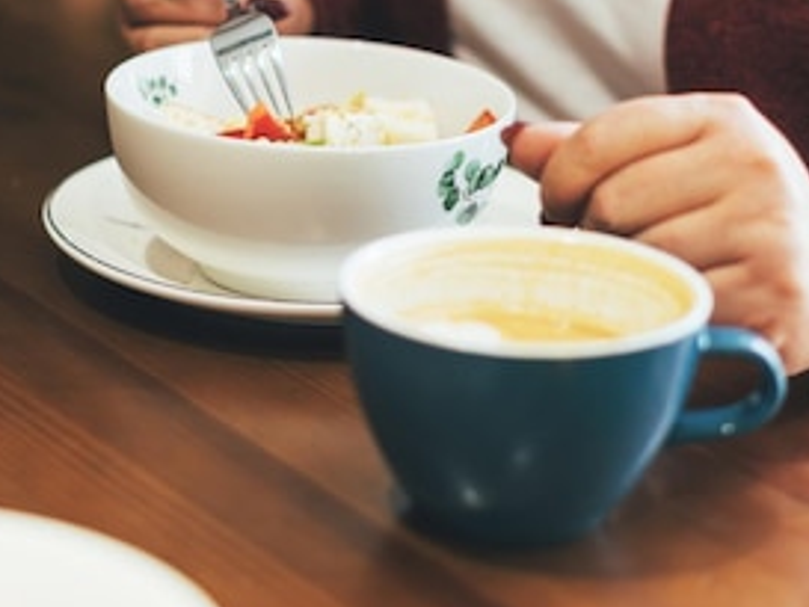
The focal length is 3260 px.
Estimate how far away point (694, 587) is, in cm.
96.6
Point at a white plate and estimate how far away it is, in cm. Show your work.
Location: (170, 270)
Edges: (57, 241), (537, 217)
Size in the image = √((537 − 57)² + (241 − 217)²) = 481 px
Physical size ≈ 17.2 cm
Depth = focal length × physical size ÷ size in the image = 3260 × 17.2 ÷ 481 = 116.6 cm
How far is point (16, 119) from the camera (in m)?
1.338
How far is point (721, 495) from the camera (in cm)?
101.9
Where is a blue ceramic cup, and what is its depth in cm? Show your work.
Location: (531, 374)
Edges: (354, 368), (780, 380)
Size in the image = √((780 − 354)² + (380 − 368)²) = 426 px
Physical size ≈ 12.6 cm
Depth = focal length × physical size ÷ size in the image = 3260 × 12.6 ÷ 426 = 96.4 cm
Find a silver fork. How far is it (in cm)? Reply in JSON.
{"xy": [241, 25], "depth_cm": 120.1}
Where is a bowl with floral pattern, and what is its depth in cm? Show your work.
Location: (303, 161)
Edges: (122, 170), (502, 143)
Size in the image = √((502 − 122)² + (170 − 143)²) = 381 px
Physical size ≈ 12.9 cm
Depth = focal length × physical size ÷ size in the image = 3260 × 12.9 ÷ 381 = 110.4 cm
